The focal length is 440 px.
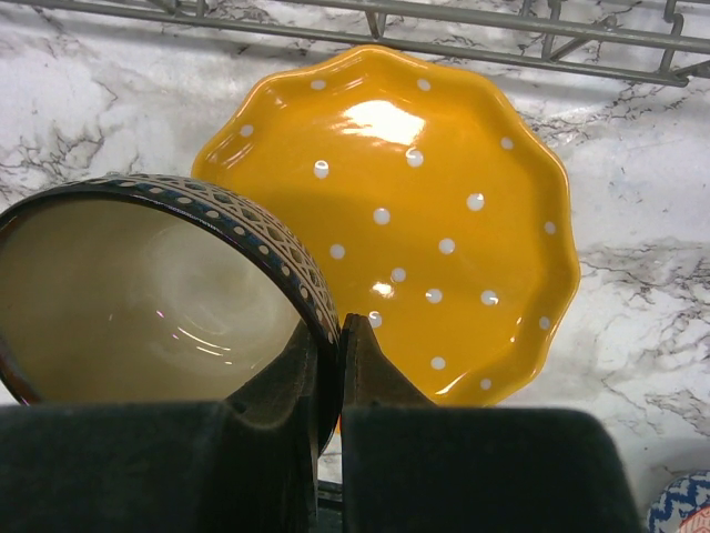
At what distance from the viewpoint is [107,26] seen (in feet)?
0.817

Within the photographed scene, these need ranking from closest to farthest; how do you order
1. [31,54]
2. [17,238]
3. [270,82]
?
[17,238]
[270,82]
[31,54]

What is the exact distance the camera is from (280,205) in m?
0.226

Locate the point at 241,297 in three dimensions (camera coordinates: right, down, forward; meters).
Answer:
(-0.045, 0.011, 0.169)

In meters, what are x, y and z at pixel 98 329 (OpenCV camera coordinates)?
(-0.095, 0.022, 0.157)

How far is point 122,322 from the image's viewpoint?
16.2 centimetres

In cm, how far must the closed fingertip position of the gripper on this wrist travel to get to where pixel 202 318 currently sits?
6.1

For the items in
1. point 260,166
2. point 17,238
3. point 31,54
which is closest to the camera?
point 17,238

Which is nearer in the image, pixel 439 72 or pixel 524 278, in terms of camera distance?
pixel 439 72

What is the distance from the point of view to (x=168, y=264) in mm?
164

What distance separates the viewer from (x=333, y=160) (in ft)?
0.707

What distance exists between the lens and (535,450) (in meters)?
0.032

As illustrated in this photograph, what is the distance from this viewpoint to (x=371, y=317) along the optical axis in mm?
234

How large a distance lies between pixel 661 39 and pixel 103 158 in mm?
291

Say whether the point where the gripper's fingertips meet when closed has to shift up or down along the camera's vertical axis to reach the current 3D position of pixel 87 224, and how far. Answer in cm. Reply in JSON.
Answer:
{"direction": "up", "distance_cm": 3.4}

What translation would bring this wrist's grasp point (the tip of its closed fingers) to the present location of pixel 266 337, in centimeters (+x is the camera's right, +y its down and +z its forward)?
(-3.0, 0.7, 1.9)

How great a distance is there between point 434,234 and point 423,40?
4.41 inches

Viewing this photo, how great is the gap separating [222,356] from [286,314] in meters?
0.036

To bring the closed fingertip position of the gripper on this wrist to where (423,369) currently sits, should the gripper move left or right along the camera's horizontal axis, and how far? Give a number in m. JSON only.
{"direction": "right", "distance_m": 0.041}

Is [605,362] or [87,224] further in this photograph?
[605,362]

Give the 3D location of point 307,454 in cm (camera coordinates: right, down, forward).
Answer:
(-1.0, 3.6, 8.4)

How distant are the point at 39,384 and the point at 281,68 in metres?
0.197

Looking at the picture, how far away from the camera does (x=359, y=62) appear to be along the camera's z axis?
0.190 metres

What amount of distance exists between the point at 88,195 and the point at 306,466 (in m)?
0.082

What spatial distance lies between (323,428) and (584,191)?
219mm

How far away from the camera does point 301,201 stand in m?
0.224

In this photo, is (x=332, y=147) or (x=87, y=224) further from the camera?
(x=332, y=147)
